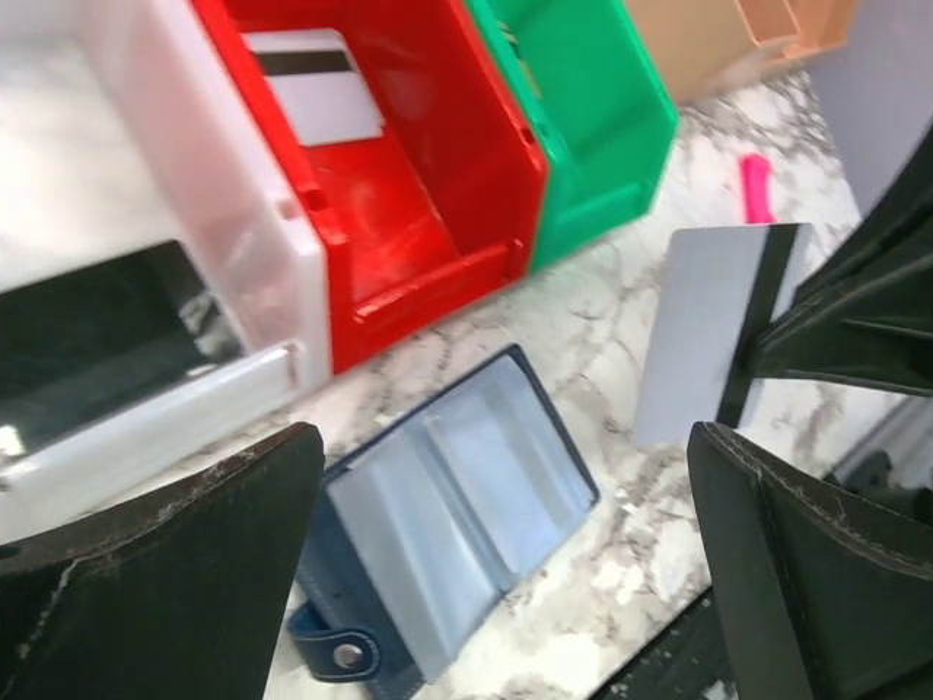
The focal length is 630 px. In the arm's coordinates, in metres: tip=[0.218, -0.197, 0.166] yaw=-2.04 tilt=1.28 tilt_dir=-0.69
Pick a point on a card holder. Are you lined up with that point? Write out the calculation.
Card holder: pixel (452, 503)
Spot straight below the gripper: (301, 497)
Gap right in the image ≈ 0.068 m
Gap up in the image ≈ 0.001 m
Image right, in the arm's axes = (cos(yaw), sin(yaw)) = (cos(-2.04), sin(-2.04)) = (-0.452, -0.892)
Image up, in the arm's axes = (-sin(yaw), cos(yaw)) = (0.892, -0.452)
Move = gap right * image right + gap up * image up = 0.068 * (-0.452, -0.892) + 0.001 * (0.892, -0.452) = (-0.030, -0.061) m
Target = tip + move = (0.218, -0.197) + (-0.030, -0.061) = (0.188, -0.258) m
Length of the move = sqrt((-0.030)^2 + (-0.061)^2) = 0.068 m
Lined up (within 0.02 m)? 0.068 >= 0.02, so no
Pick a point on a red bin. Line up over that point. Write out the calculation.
Red bin: pixel (422, 196)
Spot straight below the gripper: (301, 497)
Gap right in the image ≈ 0.042 m
Gap up in the image ≈ 0.159 m
Image right, in the arm's axes = (cos(yaw), sin(yaw)) = (cos(-2.04), sin(-2.04)) = (-0.452, -0.892)
Image up, in the arm's axes = (-sin(yaw), cos(yaw)) = (0.892, -0.452)
Move = gap right * image right + gap up * image up = 0.042 * (-0.452, -0.892) + 0.159 * (0.892, -0.452) = (0.123, -0.109) m
Target = tip + move = (0.218, -0.197) + (0.123, -0.109) = (0.341, -0.306) m
Length of the move = sqrt(0.123^2 + (-0.109)^2) = 0.164 m
Lined up before moving (within 0.02 m)? 0.164 >= 0.02, so no
